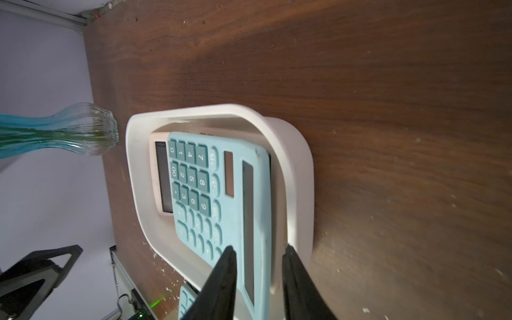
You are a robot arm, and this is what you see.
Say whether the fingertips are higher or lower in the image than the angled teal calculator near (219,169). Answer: The fingertips are lower in the image.
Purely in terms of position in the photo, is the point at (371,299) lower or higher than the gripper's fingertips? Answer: In the photo, the point at (371,299) appears lower than the gripper's fingertips.
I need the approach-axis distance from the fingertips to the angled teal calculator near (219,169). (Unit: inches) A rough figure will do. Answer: Roughly 2 in ahead of the tips.
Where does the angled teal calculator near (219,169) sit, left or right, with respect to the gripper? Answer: Hmm, left.
